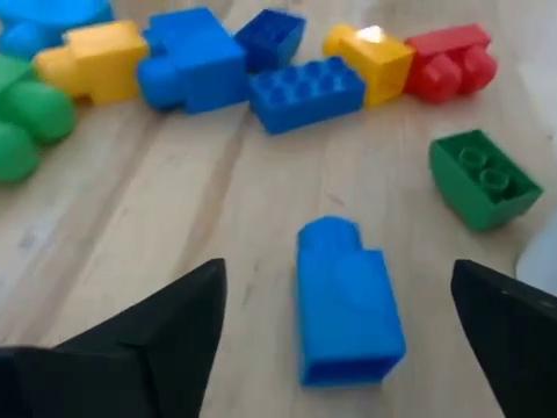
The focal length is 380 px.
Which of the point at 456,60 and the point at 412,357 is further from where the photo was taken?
the point at 456,60

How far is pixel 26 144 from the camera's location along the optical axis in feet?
0.61

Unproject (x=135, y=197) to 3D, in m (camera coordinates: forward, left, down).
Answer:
(0.187, 0.068, -0.005)

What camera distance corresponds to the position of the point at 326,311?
0.12m

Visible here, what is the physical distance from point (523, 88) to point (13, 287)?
1.064 ft

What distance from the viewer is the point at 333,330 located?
118 mm

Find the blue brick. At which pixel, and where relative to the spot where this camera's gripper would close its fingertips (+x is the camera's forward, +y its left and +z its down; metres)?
(347,304), offset (0.015, -0.004, 0.012)

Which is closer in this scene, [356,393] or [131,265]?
[356,393]

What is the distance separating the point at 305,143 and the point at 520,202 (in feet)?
0.37

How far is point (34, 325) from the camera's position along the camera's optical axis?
0.484 feet

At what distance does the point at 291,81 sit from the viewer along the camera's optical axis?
0.714 ft

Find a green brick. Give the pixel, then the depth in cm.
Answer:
[483, 175], 17.4 cm

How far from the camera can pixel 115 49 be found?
21.3 cm

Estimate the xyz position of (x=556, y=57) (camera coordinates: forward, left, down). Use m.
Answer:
(0.291, -0.229, -0.125)

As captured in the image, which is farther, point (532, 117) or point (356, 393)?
point (532, 117)

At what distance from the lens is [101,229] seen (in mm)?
175

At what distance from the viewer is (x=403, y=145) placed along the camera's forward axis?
217 mm

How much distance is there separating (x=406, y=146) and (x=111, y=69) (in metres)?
0.17

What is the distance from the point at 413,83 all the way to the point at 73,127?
0.679 ft
